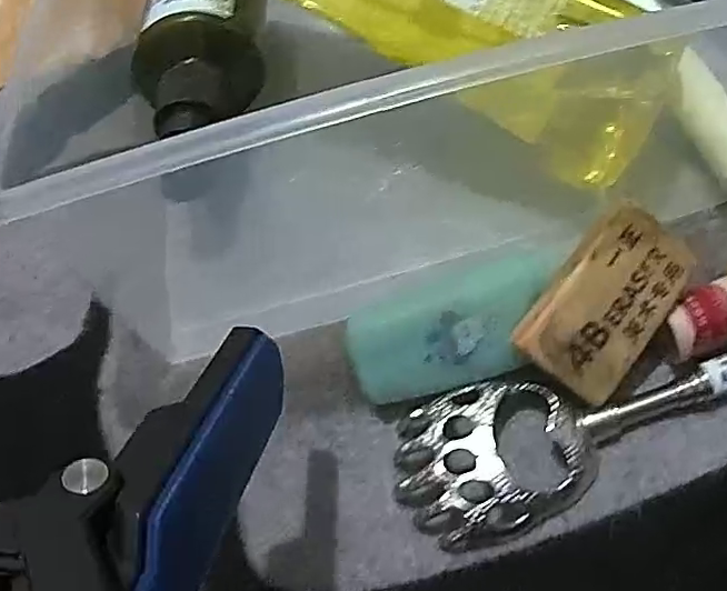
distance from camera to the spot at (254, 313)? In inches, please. 6.2 in
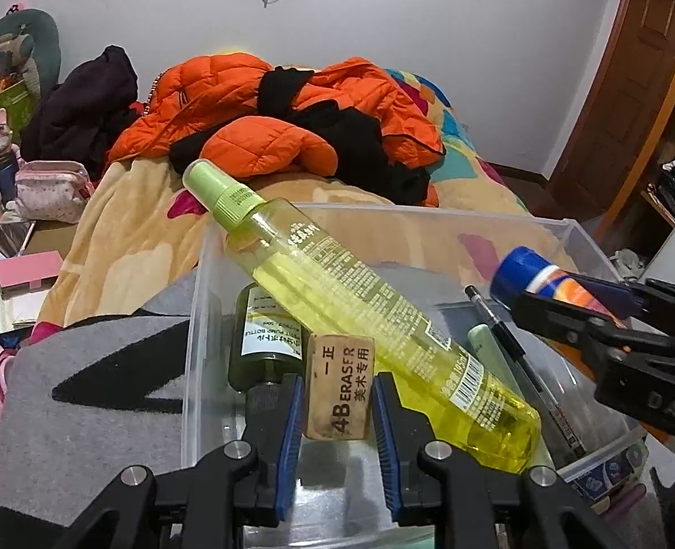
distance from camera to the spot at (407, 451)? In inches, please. 3.0 in
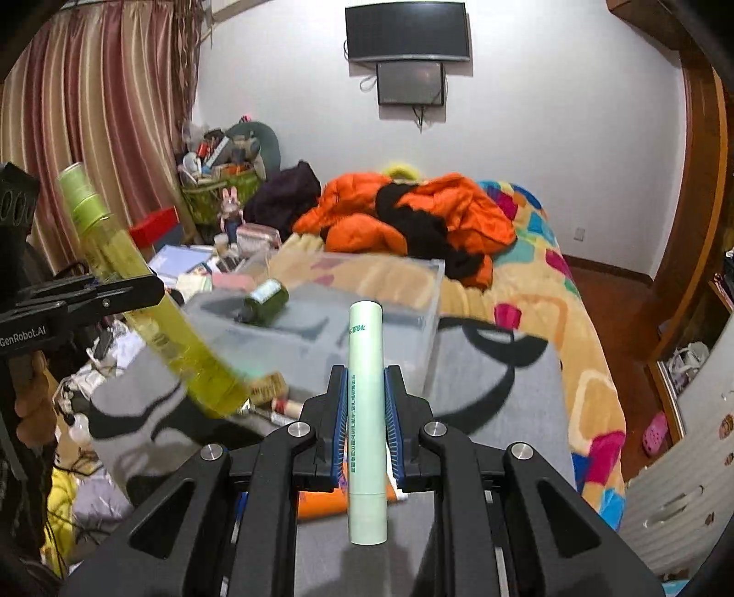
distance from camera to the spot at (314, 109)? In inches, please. 60.6 in
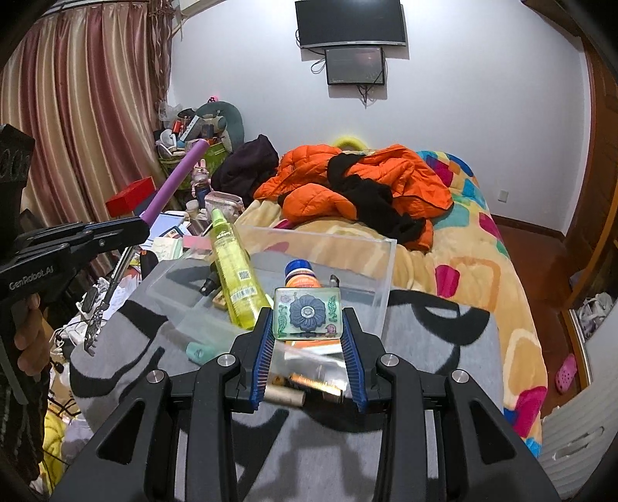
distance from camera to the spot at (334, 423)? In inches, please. 6.8 in
